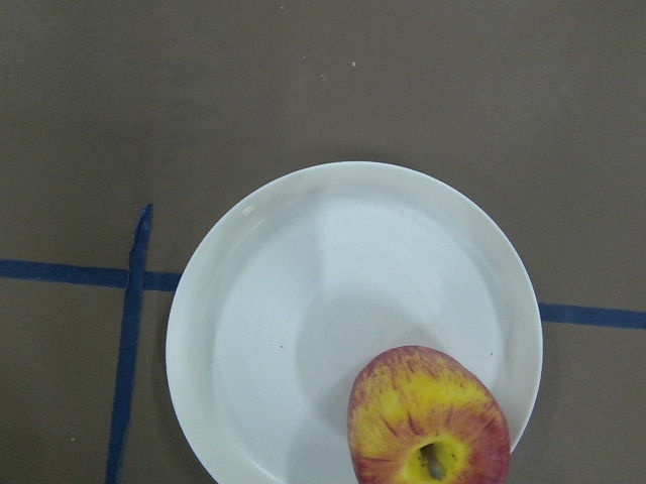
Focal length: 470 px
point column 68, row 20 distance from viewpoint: 250 millimetres
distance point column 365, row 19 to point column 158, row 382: 223 millimetres
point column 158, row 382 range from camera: 246 millimetres
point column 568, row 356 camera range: 252 millimetres
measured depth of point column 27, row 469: 242 millimetres
